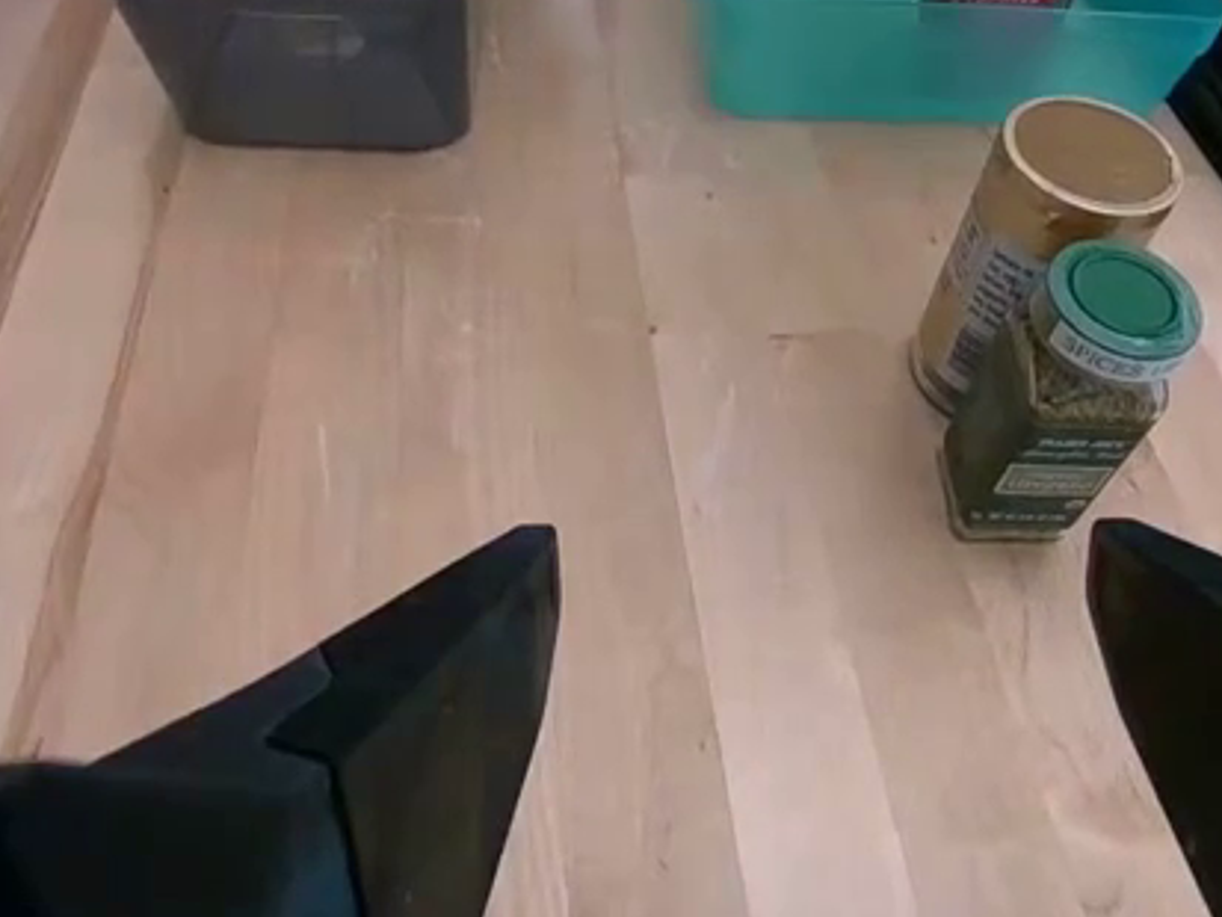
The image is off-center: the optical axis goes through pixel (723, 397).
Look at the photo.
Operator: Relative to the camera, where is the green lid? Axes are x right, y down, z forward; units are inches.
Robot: (4.2, -0.7, 10.2)
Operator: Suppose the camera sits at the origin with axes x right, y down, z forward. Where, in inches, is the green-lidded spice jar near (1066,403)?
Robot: (3.8, 0.1, 10.8)
